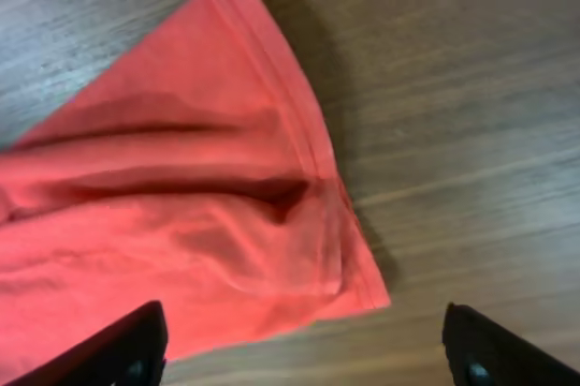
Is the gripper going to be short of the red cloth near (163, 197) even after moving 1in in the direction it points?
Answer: Yes.
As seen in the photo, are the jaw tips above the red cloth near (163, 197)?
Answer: No.
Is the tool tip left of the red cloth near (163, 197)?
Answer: No.
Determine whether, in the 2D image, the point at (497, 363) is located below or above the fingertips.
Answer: Below.
